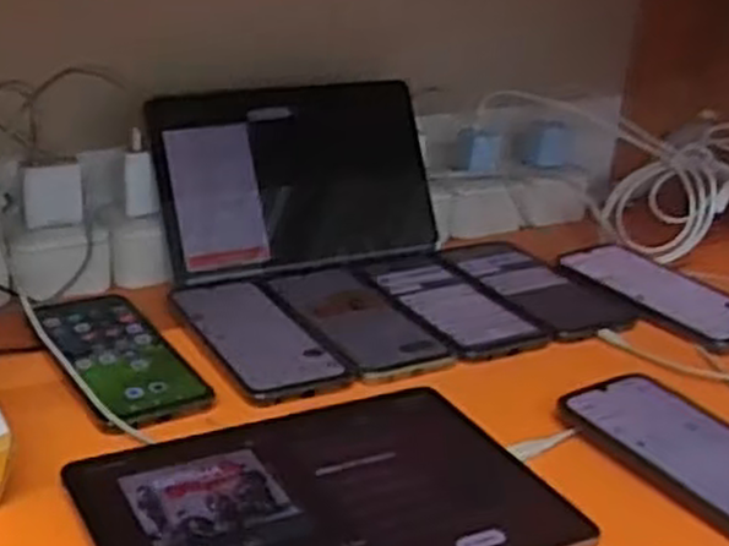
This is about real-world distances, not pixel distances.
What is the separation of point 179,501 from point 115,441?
2.81 inches

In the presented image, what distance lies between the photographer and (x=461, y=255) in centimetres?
85.7

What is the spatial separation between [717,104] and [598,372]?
45.5cm

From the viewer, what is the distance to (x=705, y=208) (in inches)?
34.16

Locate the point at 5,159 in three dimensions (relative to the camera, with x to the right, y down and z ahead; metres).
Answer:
(-0.293, -0.093, 0.772)

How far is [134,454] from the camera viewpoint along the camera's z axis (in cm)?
55.8

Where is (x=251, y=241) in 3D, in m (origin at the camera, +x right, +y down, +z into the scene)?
(-0.094, -0.026, 0.811)

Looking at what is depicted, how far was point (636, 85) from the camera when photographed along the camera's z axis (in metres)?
1.103

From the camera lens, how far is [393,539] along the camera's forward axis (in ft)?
1.665

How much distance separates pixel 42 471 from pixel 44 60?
38.6cm

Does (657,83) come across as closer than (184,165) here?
No

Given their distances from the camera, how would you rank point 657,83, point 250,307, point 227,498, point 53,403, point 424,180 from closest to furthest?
point 227,498 → point 53,403 → point 250,307 → point 424,180 → point 657,83

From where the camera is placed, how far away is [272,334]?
0.717m

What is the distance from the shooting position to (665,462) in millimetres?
589

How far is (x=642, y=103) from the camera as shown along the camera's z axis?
3.611ft

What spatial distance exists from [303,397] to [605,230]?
39.4 cm

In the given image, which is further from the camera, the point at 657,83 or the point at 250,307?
the point at 657,83

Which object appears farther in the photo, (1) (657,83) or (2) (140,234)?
(1) (657,83)

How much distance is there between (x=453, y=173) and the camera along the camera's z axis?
946 millimetres

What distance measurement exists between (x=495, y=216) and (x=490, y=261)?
0.087 m

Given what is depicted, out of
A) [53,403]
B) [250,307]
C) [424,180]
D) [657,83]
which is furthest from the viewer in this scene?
[657,83]

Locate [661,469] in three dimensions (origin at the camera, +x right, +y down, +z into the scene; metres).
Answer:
(0.168, 0.113, 0.588)

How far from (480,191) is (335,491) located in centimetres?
44.3
